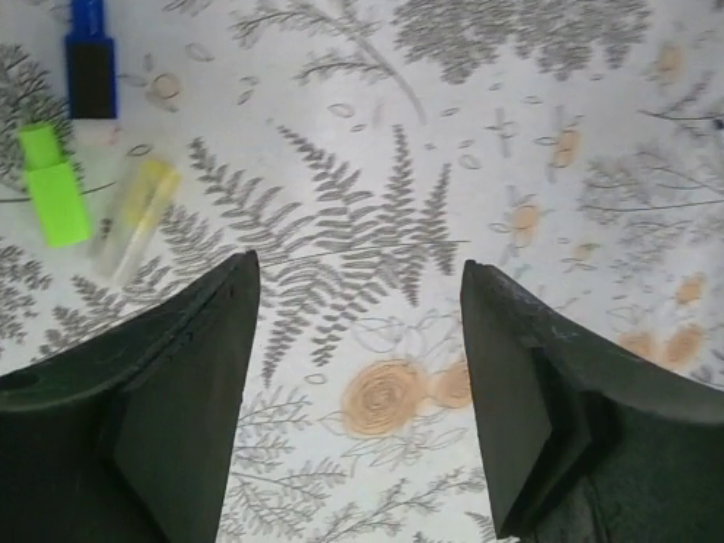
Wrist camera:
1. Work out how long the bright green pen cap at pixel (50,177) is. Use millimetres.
about 35 millimeters
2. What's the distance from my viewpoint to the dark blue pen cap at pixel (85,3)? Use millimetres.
about 168 millimeters
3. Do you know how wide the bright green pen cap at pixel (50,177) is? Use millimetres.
about 13 millimeters
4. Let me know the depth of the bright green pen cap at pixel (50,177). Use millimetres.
about 175 millimeters
